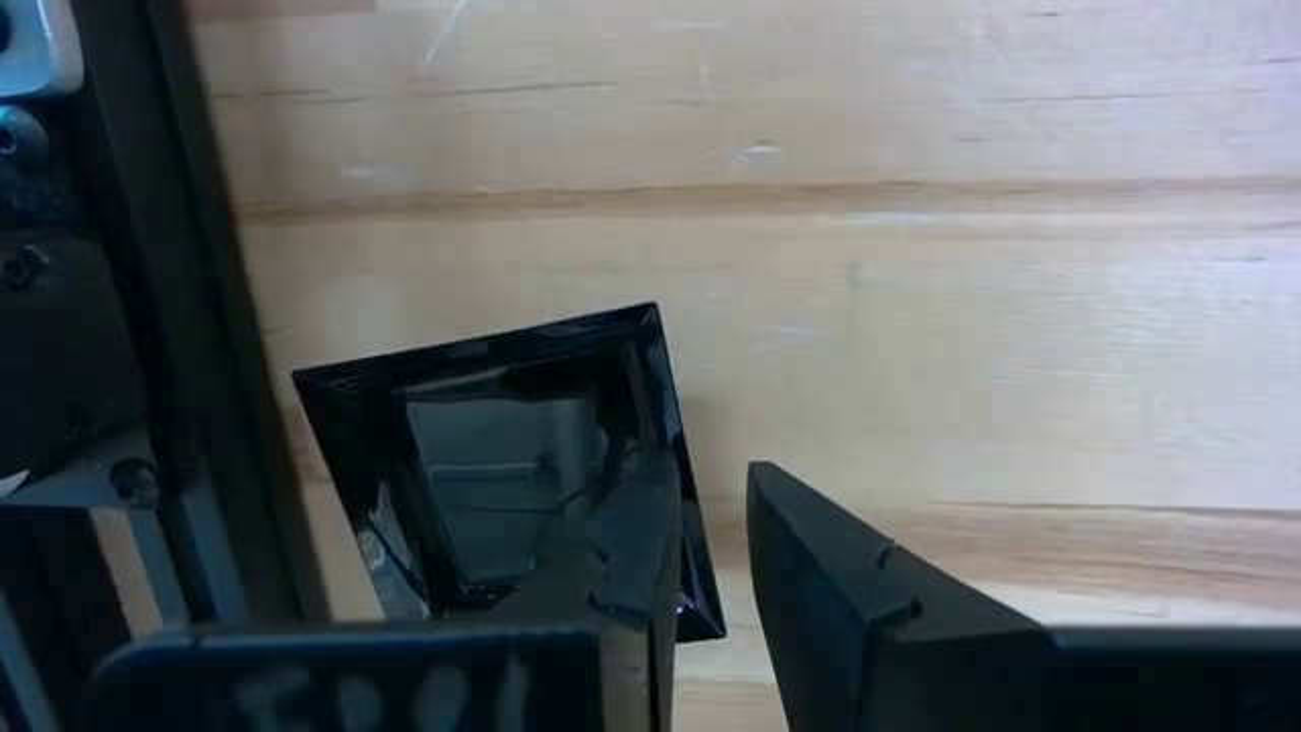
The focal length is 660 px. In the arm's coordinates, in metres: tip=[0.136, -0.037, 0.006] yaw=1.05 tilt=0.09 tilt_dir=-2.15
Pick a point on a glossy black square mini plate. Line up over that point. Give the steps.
Glossy black square mini plate: pixel (484, 430)
Going straight down, the gripper lands at: (717, 449)
Gap right in the image ~ -0.041 m
Gap up in the image ~ 0.007 m
Image right, in the arm's axes = (cos(yaw), sin(yaw)) = (cos(1.05), sin(1.05)) = (0.498, 0.867)
Image up, in the arm's axes = (-sin(yaw), cos(yaw)) = (-0.867, 0.498)
Move = gap right * image right + gap up * image up = -0.041 * (0.498, 0.867) + 0.007 * (-0.867, 0.498) = (-0.026, -0.032) m
New position = tip + move = (0.136, -0.037) + (-0.026, -0.032) = (0.110, -0.069) m
Length of the move = sqrt((-0.026)**2 + (-0.032)**2) = 0.041 m
Lined up before the move (within 0.02 m)? 0.041 >= 0.02, so no
